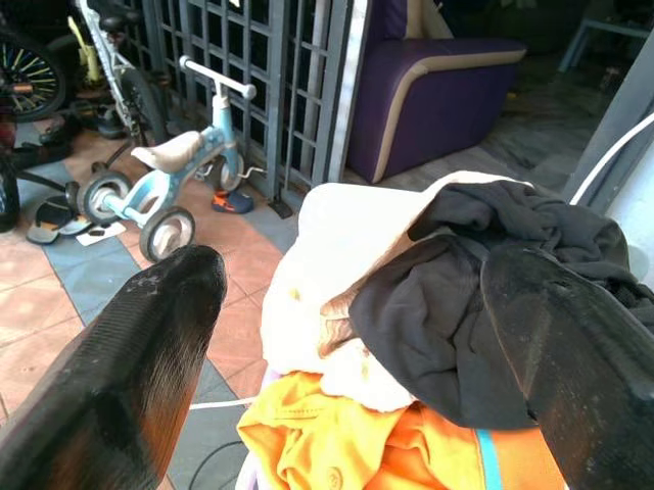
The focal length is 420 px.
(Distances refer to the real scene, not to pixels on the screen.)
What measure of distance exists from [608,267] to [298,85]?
3.592 ft

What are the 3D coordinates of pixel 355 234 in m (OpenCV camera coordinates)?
(0.020, -0.009, 0.344)

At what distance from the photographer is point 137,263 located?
3.767ft

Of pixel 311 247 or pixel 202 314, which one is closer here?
pixel 202 314

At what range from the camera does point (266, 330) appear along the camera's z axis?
0.296 m

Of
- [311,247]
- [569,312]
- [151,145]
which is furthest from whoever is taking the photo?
[151,145]

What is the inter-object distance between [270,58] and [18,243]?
883 millimetres

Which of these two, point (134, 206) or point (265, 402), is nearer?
point (265, 402)

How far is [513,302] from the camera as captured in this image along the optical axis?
0.287ft

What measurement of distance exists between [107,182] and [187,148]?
0.254m

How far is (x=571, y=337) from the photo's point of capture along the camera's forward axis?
6.9 centimetres

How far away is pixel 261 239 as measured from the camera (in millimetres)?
1282

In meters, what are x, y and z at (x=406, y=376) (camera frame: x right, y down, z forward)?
(0.041, 0.073, 0.229)

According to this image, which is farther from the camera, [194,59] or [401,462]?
[194,59]

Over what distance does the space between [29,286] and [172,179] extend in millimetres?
454

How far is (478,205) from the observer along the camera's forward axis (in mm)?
299

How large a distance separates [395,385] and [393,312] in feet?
0.135

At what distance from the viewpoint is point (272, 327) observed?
29.2 centimetres

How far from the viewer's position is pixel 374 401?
0.238m

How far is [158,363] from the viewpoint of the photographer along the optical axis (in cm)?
6.6

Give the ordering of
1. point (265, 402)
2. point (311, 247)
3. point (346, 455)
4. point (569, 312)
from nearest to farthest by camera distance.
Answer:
point (569, 312), point (346, 455), point (265, 402), point (311, 247)

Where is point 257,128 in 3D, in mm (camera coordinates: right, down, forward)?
(-253, -398, 1413)

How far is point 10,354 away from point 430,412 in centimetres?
105.4
